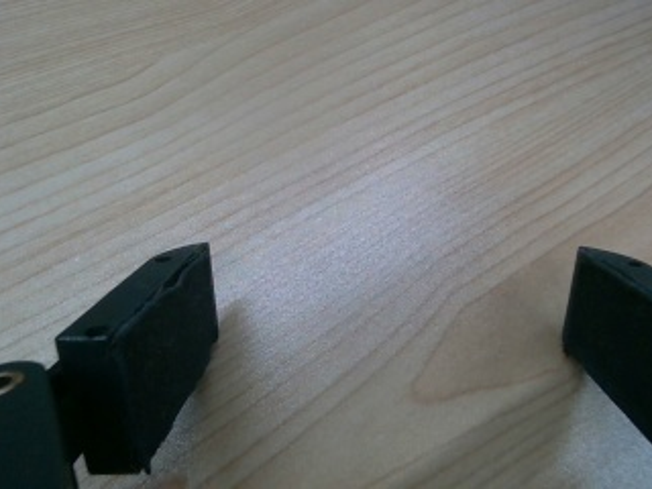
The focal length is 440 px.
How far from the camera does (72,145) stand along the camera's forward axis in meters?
0.134

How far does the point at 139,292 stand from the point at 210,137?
0.074m

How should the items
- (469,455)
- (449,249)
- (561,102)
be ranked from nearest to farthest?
(469,455), (449,249), (561,102)

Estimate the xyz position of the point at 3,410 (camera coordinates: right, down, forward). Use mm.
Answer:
(-39, 20, 55)

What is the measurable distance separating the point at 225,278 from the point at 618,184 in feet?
0.366

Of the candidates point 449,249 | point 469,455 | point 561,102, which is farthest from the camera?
point 561,102

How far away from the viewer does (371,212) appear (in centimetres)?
12.0

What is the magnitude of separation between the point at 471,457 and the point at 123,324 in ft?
0.243

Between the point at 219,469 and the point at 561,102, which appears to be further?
the point at 561,102

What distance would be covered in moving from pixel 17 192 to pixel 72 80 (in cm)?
4.3

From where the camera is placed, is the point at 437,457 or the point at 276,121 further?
the point at 276,121

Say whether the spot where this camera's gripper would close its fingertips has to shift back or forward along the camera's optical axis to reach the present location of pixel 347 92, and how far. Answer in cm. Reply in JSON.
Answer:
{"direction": "forward", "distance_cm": 2.7}

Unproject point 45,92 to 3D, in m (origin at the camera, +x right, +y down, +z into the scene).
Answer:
(-0.089, -0.048, 0.144)

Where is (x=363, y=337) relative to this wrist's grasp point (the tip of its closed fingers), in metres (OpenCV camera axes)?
(-0.006, 0.014, -0.008)

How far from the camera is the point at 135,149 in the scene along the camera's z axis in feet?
0.434

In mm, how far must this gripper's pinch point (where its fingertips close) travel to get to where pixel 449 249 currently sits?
18

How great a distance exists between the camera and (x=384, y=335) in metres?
0.104

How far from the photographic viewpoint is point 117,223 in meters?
0.121

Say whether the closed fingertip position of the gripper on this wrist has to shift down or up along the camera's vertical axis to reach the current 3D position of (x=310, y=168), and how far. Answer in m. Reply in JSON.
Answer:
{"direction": "up", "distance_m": 0.029}

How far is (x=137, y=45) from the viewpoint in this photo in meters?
0.153

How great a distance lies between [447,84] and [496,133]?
0.078ft

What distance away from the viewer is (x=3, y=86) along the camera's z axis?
14.6 centimetres

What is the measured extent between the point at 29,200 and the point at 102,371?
0.285 feet

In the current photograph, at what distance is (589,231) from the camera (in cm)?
11.4

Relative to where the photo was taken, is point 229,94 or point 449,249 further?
point 229,94

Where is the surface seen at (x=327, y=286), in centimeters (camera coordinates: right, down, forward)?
(0.0, 1.0, 11.1)

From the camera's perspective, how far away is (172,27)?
0.157 meters
